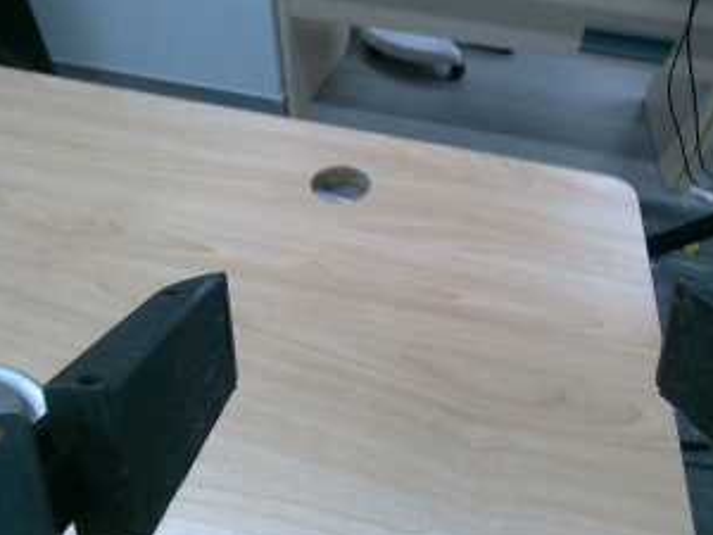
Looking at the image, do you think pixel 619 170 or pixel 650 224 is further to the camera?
pixel 619 170

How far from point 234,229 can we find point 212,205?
3.5cm

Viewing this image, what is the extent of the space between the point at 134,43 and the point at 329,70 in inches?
24.42

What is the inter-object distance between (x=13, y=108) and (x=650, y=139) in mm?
1686

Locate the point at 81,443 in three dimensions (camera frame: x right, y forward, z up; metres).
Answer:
(-0.033, 0.065, -0.021)

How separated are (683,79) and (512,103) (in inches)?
23.26

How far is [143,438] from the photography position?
2.75 inches

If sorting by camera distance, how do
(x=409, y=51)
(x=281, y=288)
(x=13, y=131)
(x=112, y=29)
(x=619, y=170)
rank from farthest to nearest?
(x=409, y=51) → (x=112, y=29) → (x=619, y=170) → (x=13, y=131) → (x=281, y=288)

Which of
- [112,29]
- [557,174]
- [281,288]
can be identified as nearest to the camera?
[281,288]

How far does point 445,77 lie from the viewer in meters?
1.859

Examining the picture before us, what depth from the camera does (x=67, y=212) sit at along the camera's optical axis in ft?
1.343

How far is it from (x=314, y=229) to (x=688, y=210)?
133.1 cm

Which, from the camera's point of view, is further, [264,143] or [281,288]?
[264,143]

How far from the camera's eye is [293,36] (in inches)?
58.72

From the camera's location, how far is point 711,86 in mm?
1209

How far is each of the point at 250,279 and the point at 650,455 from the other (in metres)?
0.267

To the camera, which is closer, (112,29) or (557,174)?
(557,174)

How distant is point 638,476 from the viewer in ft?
0.854

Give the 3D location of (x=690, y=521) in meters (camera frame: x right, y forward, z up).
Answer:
(0.166, 0.243, -0.127)

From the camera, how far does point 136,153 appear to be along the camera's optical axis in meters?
0.465

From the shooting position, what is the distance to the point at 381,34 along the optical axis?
5.987 feet

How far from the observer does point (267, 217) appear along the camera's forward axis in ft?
1.333

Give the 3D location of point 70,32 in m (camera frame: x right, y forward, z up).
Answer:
(-0.847, 1.604, 0.701)
